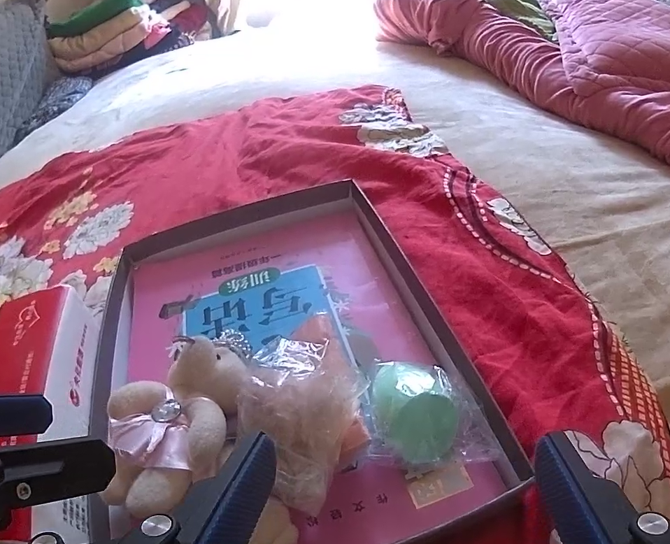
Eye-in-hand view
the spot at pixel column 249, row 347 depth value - 28.3 centimetres
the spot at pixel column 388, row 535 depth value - 18.2 centimetres
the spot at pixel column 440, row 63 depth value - 83.3 centimetres
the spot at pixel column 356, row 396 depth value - 18.9 centimetres
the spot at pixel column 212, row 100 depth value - 81.4 centimetres
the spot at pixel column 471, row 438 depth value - 21.3 centimetres
